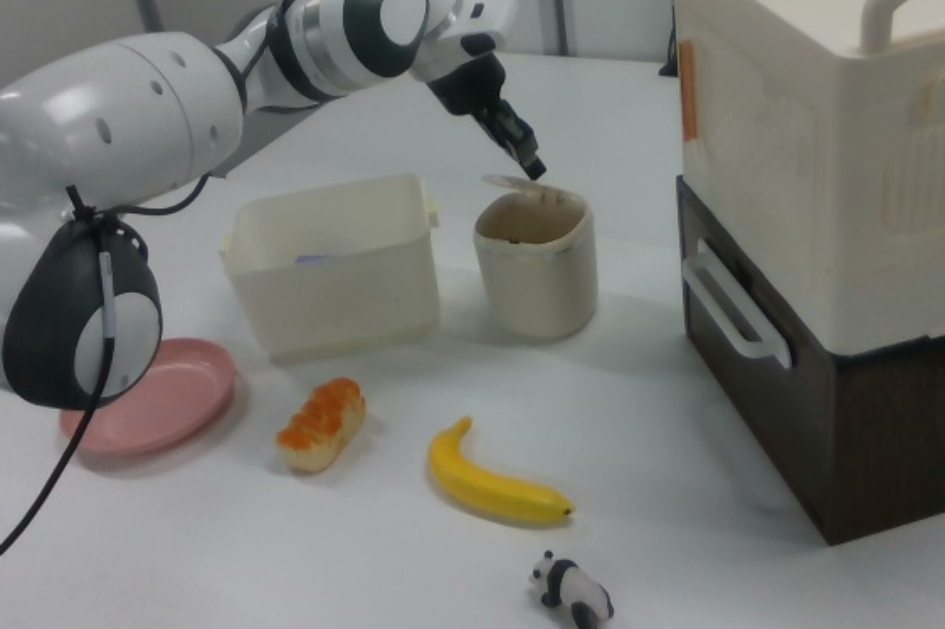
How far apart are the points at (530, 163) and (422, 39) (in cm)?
20.5
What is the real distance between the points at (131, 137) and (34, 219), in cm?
7.9
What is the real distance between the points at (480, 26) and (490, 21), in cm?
1.1
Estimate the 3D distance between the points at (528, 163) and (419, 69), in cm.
17.6
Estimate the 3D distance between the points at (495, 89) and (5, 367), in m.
0.568
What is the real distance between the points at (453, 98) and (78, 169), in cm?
45.9
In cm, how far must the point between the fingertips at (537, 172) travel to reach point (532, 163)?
2.7
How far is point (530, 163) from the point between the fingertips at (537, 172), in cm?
2.8
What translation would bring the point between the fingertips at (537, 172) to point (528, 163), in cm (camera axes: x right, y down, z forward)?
-0.9, -0.6, -2.7
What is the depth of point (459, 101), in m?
1.031
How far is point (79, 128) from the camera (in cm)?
63.4
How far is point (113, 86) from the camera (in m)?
0.658
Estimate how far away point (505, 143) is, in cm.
108.9
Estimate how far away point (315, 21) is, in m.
0.881
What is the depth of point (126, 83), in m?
0.665
